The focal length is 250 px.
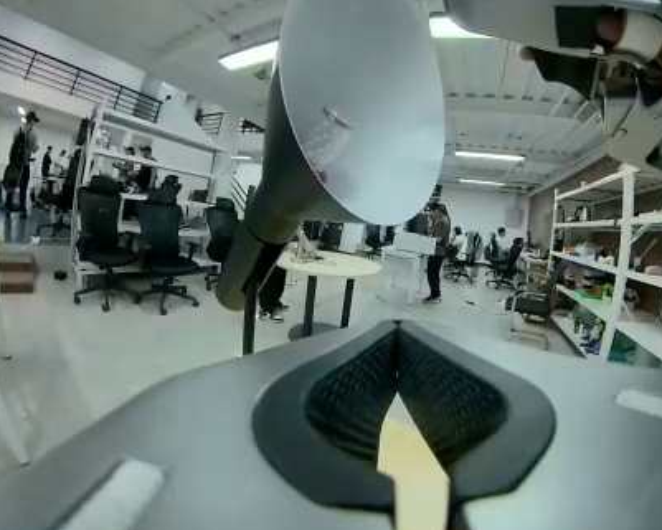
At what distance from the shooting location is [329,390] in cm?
8.1

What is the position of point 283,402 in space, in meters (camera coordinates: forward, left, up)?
(0.068, 0.014, -0.037)

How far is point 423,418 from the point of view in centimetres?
9.6

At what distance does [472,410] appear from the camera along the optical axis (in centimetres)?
6.9

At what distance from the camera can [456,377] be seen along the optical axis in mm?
74

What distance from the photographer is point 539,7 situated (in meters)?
0.040

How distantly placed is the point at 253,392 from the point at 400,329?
2.30 inches

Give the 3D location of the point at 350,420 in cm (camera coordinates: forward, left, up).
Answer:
(9.1, -0.5, -5.7)

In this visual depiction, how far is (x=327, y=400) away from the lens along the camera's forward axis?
8.0 cm

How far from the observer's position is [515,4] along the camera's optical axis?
0.046 meters

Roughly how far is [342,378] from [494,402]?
47 mm

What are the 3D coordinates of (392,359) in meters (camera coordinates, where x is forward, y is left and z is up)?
(0.106, -0.024, -0.041)

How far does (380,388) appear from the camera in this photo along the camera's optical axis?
103 millimetres

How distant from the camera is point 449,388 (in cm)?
7.7
